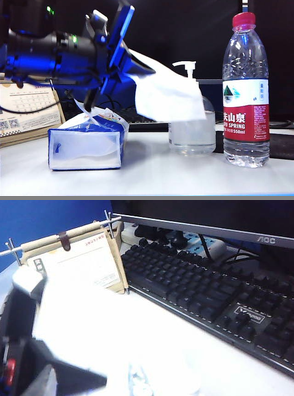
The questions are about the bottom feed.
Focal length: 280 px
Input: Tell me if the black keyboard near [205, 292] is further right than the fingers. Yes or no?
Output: yes
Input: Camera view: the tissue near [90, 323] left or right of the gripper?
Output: left
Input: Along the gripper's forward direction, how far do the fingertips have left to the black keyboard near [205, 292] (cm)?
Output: 32.2 centimetres
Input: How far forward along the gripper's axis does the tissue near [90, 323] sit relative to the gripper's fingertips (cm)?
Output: 14.2 centimetres
